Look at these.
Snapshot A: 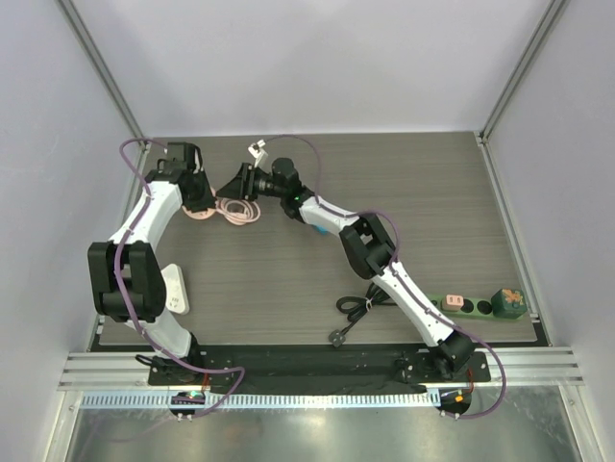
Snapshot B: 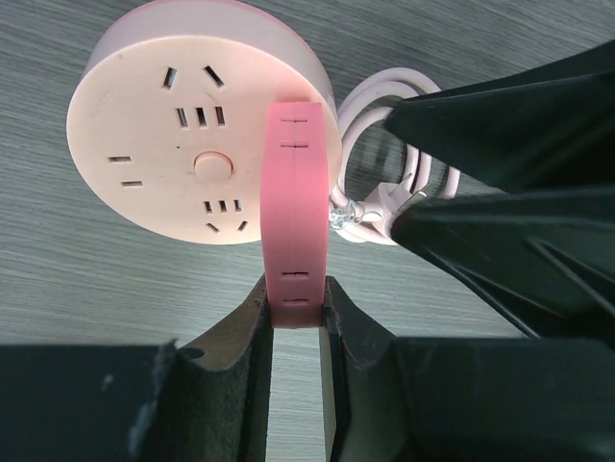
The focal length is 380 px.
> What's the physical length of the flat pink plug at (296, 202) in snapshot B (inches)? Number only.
2.9
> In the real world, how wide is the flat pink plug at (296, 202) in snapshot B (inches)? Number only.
0.7
